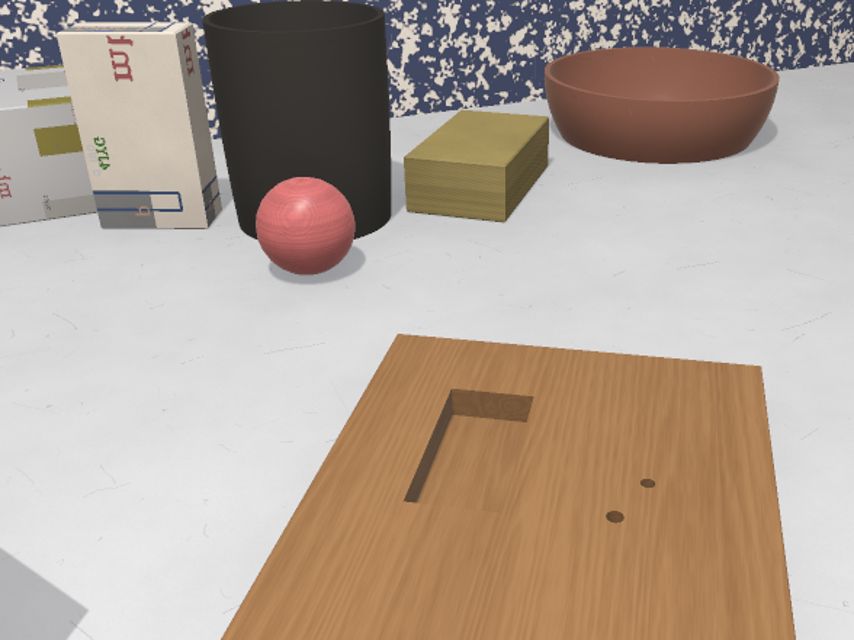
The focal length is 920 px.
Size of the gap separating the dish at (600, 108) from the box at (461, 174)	2.7 cm
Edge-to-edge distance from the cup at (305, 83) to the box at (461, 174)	0.6 cm
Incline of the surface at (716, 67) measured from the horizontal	83°
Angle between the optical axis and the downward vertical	62°
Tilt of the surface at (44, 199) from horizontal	90°
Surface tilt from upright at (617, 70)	11°
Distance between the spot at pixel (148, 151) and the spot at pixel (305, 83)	9.4 cm
